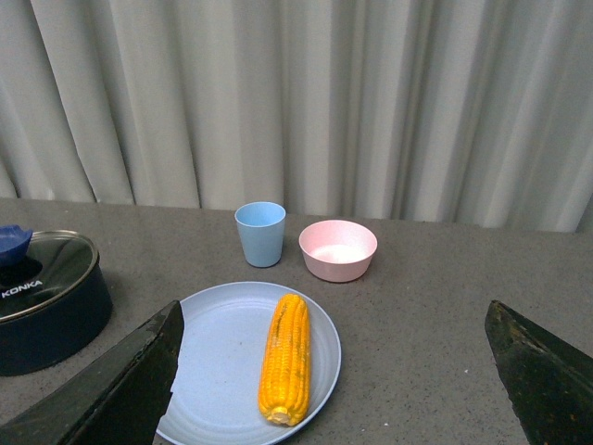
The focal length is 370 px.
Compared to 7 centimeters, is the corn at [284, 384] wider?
no
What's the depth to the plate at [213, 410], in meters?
0.365 meters
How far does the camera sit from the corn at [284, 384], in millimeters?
344 millimeters
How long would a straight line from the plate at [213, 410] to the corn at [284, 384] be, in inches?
3.3 inches
